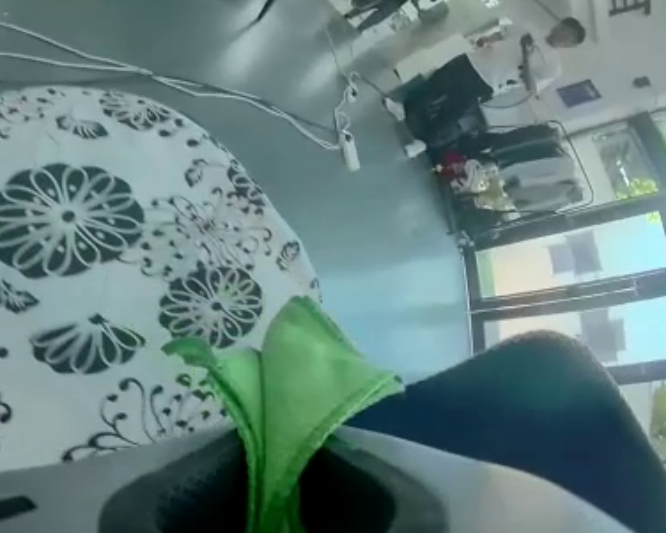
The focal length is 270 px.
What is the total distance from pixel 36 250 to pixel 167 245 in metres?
0.09

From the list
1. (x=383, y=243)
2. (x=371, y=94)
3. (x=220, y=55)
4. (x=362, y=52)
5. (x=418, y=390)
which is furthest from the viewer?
(x=362, y=52)

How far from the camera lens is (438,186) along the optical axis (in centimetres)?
275.4

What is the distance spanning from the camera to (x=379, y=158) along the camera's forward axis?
1679 millimetres

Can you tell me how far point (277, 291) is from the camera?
22.7 centimetres

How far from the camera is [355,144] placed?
138.6 centimetres

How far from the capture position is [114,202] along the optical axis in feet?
0.48

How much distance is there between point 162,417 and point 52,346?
85 millimetres

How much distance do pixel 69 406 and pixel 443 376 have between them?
30.6 cm

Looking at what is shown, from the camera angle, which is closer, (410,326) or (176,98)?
(176,98)

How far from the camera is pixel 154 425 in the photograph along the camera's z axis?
0.13 metres

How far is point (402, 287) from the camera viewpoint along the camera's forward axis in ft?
5.06

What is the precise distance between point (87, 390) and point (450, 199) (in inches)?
121.79

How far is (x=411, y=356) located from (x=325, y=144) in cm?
122.2

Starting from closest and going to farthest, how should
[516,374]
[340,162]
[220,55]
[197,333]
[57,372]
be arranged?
[57,372], [197,333], [516,374], [220,55], [340,162]

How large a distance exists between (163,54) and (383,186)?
50.45 inches

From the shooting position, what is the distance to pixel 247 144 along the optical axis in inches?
32.37

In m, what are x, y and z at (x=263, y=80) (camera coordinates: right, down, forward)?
(-0.255, -0.771, 0.972)

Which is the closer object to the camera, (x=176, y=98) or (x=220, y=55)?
(x=176, y=98)

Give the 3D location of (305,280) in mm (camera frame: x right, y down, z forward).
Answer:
(-26, 13, 256)

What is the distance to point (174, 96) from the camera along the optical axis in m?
0.64

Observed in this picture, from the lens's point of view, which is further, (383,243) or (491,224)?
(491,224)

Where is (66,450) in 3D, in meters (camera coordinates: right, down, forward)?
(-0.148, 0.105, 0.084)
